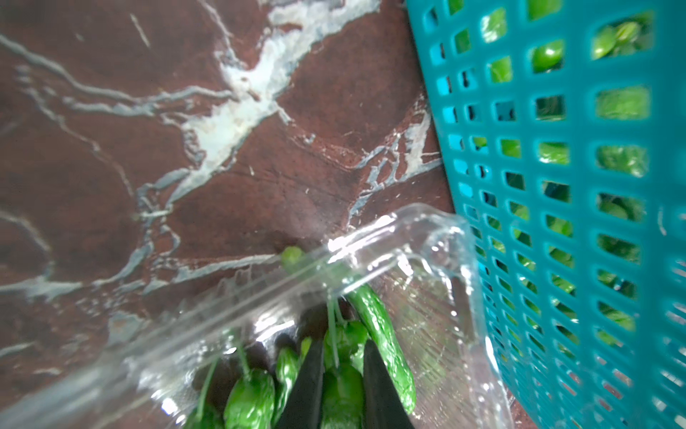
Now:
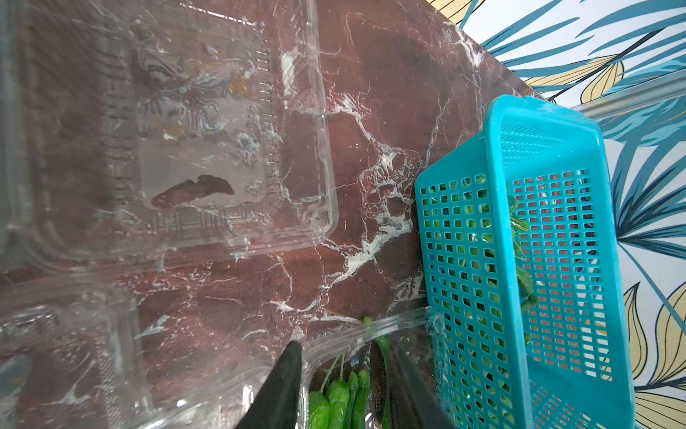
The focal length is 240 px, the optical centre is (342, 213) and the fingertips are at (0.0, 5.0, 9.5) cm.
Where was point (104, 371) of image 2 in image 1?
out of view
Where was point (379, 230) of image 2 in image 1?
[272, 25]
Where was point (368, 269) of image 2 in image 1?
[268, 142]
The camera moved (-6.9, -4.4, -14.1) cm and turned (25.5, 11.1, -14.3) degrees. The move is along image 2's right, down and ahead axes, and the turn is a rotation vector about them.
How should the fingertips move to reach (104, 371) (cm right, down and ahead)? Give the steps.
Match in image 1: out of view, so can't triangulate
Estimated depth ≈ 13.4 cm
Right of the camera ≈ -13.3 cm
Down from the camera ≈ 8.3 cm
Offset = (right, down, depth) − fingertips = (-13.3, 8.3, 13.4) − (0.0, 5.0, 9.5) = (-13.3, 3.3, 3.9) cm
Would the fingertips close on that exact spot? no
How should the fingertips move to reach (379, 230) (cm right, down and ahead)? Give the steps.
Match in image 1: (272, 25)
Lens distortion: small
Corrected for the turn = (272, 25) rotated by (-25.5, -11.1, 14.3) degrees = (269, 140)
Disparity in x = 269 − 379 = -110 px
Pixels from centre = 269 − 342 = -73 px
Depth = (focal length × move right − pixels from centre × move ahead) ÷ disparity = (240 × (-6.9) − (-73) × (-14.1)) ÷ (-110) = (-1656 − 1029.3) ÷ (-110) = -2685.3 ÷ (-110) = 24.4 cm
Right of the camera = (x − centre x) × depth ÷ focal length = (379 − 342) × 24.4 ÷ 240 = 3.8 cm
Down from the camera = (y − centre y) × depth ÷ focal length = (230 − 213) × 24.4 ÷ 240 = 1.7 cm
Offset = (right, down, depth) − fingertips = (3.8, 1.7, 24.4) − (0.0, 5.0, 9.5) = (3.8, -3.3, 14.9) cm
Would the fingertips close on that exact spot? no
